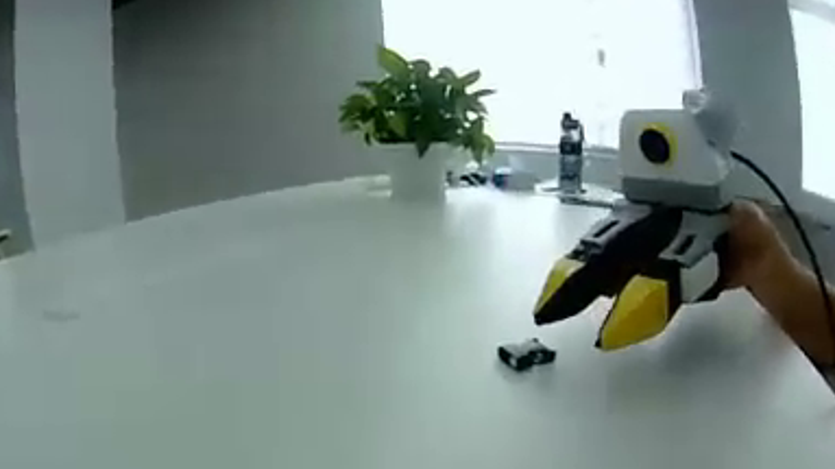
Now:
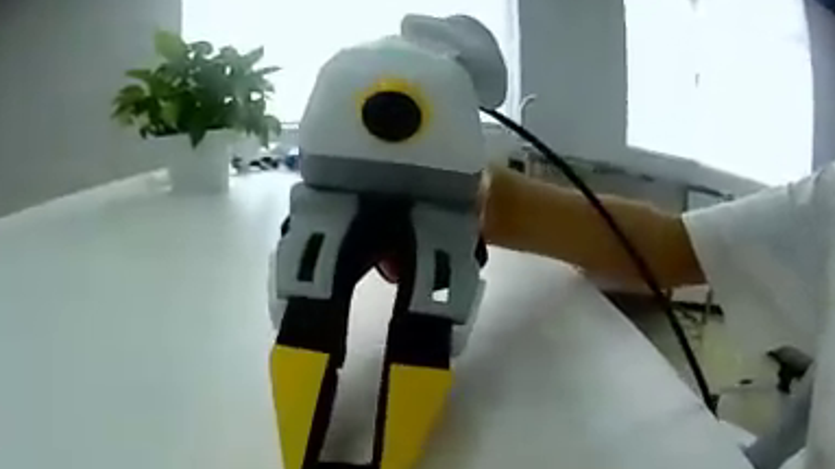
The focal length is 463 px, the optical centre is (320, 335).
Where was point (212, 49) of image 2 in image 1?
[431, 68]
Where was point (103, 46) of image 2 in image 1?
[307, 55]
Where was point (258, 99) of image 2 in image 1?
[475, 118]
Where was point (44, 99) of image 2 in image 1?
[249, 99]
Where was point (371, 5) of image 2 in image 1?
[562, 31]
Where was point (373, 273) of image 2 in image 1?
hidden
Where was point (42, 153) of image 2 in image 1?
[246, 150]
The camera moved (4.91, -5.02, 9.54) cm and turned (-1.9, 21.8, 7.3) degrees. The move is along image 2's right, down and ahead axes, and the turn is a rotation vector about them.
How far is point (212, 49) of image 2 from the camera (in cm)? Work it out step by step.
Match in image 1: (431, 68)
Lens distortion: too large to triangulate
Estimated depth ~ 87.6 cm
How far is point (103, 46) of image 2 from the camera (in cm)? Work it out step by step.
Match in image 1: (307, 55)
Lens distortion: too large to triangulate
Estimated depth ~ 200.7 cm
